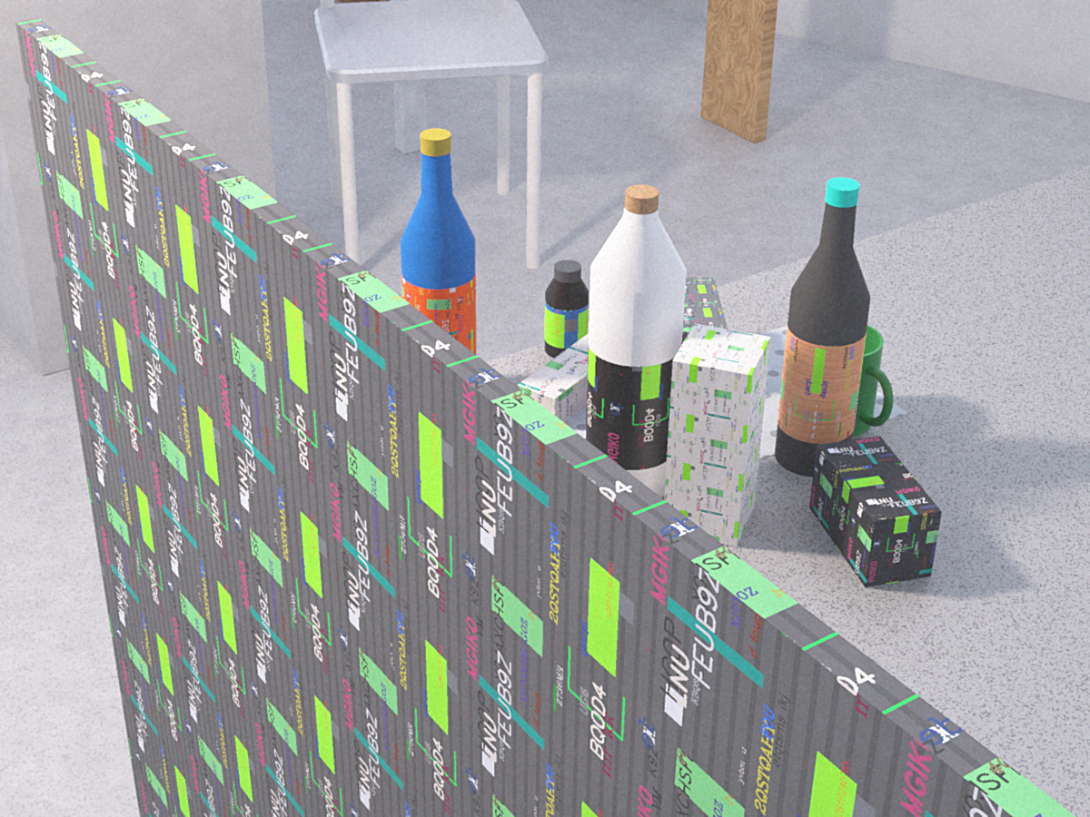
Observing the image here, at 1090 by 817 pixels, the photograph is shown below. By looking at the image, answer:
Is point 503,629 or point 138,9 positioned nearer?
point 503,629

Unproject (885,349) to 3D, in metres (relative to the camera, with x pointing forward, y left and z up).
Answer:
(1.904, -0.385, 0.067)

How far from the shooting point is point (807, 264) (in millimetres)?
1597

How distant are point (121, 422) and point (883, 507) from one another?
683 mm

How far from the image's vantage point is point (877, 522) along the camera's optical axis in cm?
149.0

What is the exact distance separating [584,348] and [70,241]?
583mm

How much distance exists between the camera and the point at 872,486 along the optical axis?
5.038 feet

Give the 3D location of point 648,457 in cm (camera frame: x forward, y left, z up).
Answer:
(160.8, -9.9, -4.7)

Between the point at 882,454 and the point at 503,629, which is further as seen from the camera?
the point at 882,454

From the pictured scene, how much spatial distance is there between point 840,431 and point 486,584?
30.07 inches

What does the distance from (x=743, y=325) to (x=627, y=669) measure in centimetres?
112.7

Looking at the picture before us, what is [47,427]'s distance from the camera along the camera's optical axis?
3003mm

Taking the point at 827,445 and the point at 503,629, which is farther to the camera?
the point at 827,445

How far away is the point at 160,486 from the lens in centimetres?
144.9

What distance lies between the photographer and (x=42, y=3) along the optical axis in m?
2.83

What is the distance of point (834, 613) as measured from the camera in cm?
149.5

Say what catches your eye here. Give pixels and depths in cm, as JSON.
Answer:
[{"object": "box", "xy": [874, 511], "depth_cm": 150.1}]

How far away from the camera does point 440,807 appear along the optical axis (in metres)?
1.13
